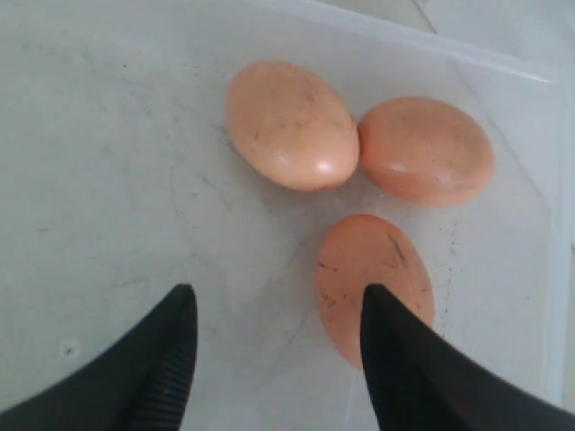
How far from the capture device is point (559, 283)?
22.3 cm

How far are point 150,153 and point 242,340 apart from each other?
0.288ft

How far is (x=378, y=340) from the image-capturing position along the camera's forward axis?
106 millimetres

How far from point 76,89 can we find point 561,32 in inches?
9.67

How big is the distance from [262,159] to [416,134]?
5.9 cm

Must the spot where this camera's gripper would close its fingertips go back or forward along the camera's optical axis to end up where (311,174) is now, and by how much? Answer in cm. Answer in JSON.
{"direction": "forward", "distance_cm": 4.0}

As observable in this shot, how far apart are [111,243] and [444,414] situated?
14.7 centimetres

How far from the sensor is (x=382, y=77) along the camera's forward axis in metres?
0.22

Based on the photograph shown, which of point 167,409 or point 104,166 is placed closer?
point 167,409

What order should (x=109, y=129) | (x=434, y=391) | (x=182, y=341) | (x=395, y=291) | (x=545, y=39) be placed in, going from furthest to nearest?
(x=545, y=39) → (x=109, y=129) → (x=395, y=291) → (x=182, y=341) → (x=434, y=391)

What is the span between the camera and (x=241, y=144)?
0.17m

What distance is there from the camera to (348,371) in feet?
0.63

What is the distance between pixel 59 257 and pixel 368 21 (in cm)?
17.8

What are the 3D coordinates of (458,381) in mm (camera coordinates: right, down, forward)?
(28, 30, 73)

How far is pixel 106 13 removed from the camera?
0.641 ft

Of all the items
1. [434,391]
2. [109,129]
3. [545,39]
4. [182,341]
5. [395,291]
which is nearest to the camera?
[434,391]

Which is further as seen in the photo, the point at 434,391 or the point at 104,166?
the point at 104,166

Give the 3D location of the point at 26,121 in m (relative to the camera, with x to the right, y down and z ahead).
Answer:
(-0.105, -0.030, 0.181)

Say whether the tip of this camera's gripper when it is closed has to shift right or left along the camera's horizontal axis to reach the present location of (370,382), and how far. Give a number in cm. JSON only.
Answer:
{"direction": "right", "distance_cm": 2.2}

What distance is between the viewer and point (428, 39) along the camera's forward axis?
229mm

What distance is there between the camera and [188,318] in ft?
0.35

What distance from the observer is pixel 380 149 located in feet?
0.56

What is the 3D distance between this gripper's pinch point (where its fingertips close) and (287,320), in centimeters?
7.4

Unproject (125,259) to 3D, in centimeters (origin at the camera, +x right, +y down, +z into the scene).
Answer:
(-6.5, 2.6, 18.1)

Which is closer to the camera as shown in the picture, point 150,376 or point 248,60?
point 150,376

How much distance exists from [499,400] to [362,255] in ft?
0.32

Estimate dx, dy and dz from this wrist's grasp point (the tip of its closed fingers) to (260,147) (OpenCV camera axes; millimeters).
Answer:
(-9, -50, 40)
